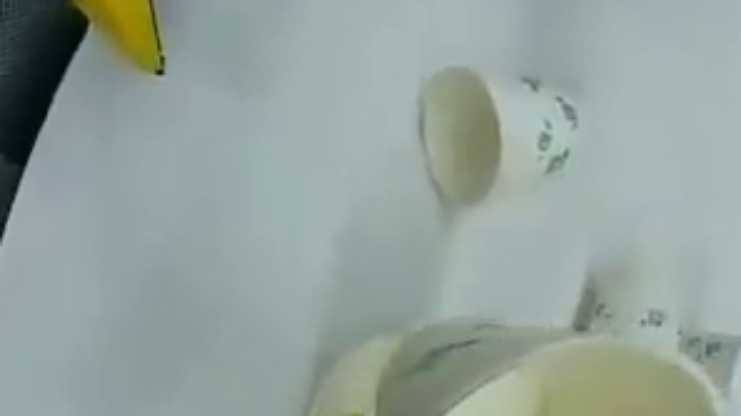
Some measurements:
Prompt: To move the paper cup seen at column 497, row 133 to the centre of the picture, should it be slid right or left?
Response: Left.

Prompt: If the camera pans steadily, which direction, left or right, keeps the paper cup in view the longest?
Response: Right.

